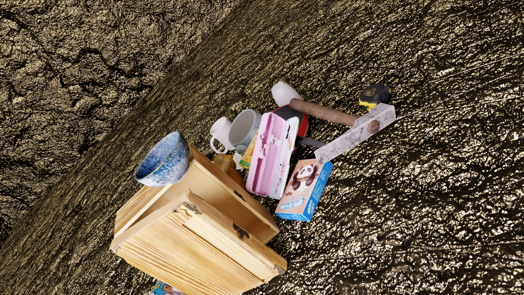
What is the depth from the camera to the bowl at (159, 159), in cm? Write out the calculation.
Edge pixels: (138, 182), (183, 137)
Physical size across the line of sight ≈ 11.6 cm
Size in the image = sqrt((183 - 138)^2 + (182 - 137)^2) = 64 px
Focal length ≈ 380 px
Depth = focal length * physical size / size in the image = 380 * 11.6 / 64 = 68.9 cm
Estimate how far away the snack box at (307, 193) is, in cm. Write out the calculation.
Edge pixels: (314, 159), (288, 219)
Physical size across the line of sight ≈ 15.0 cm
Size in the image = sqrt((314 - 288)^2 + (219 - 159)^2) = 65 px
Depth = focal length * physical size / size in the image = 380 * 15.0 / 65 = 87.7 cm
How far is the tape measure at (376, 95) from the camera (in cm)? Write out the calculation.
Edge pixels: (358, 97), (389, 97)
Physical size across the line of sight ≈ 7.4 cm
Size in the image = 389 - 358 = 31 px
Depth = focal length * physical size / size in the image = 380 * 7.4 / 31 = 90.7 cm
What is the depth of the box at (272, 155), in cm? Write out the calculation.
Edge pixels: (280, 116), (262, 196)
Physical size across the line of sight ≈ 19.5 cm
Size in the image = sqrt((280 - 262)^2 + (196 - 116)^2) = 82 px
Depth = focal length * physical size / size in the image = 380 * 19.5 / 82 = 90.4 cm
